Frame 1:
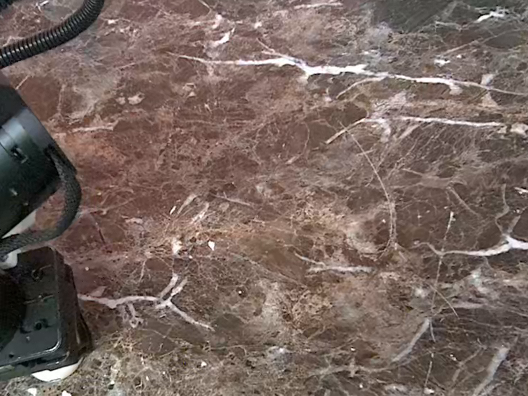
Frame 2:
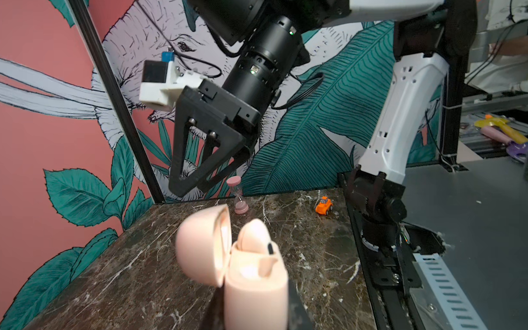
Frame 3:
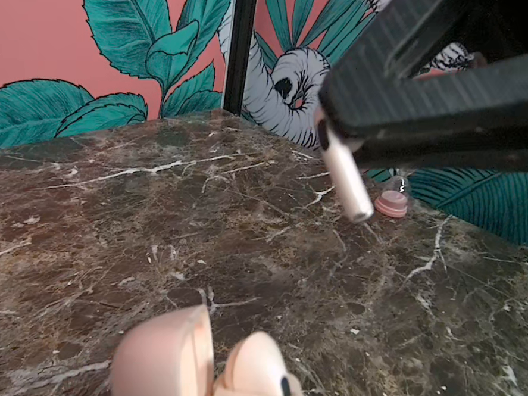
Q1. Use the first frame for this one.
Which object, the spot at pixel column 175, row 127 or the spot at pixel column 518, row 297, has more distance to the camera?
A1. spot at pixel column 175, row 127

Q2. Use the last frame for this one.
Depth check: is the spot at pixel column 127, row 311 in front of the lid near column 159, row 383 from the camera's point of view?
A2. no

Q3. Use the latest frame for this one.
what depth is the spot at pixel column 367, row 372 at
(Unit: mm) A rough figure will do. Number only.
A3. 313

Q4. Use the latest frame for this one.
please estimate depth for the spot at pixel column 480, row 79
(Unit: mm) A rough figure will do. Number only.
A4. 89

